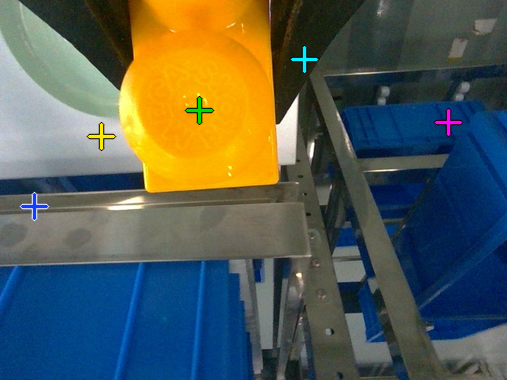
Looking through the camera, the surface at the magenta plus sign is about 85.4 cm away.
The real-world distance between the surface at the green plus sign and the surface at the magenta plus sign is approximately 98.0 cm.
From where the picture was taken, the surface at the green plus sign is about 6.5 cm away.
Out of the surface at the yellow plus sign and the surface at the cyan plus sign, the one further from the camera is the surface at the yellow plus sign.
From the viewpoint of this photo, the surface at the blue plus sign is 38.5 cm away.
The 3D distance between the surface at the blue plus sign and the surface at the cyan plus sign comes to 42.0 cm.
